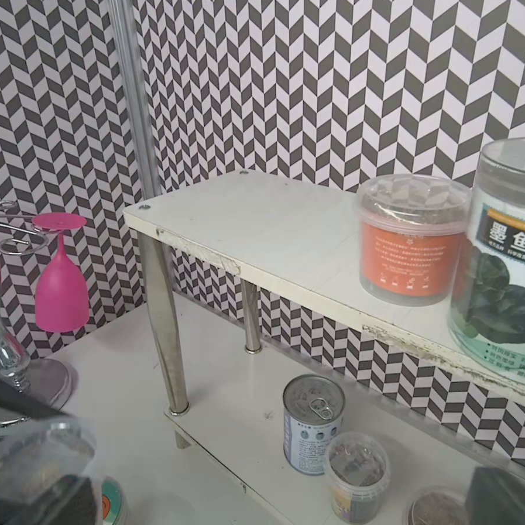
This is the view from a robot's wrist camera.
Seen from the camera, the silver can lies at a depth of 46.0 cm.
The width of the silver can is 6.3 cm.
